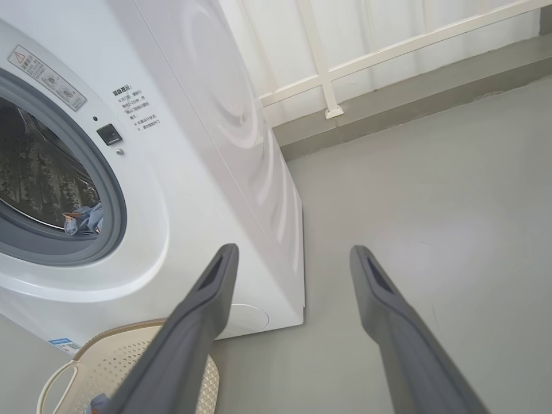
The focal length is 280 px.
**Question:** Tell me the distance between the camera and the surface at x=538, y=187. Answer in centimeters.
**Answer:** 51.4 centimetres

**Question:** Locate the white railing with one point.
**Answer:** x=332, y=75

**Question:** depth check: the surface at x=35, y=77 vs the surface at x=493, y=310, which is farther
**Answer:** The surface at x=493, y=310

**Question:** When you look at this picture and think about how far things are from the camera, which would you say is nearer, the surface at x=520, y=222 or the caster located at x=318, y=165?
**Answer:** This photo doesn't show any caster.

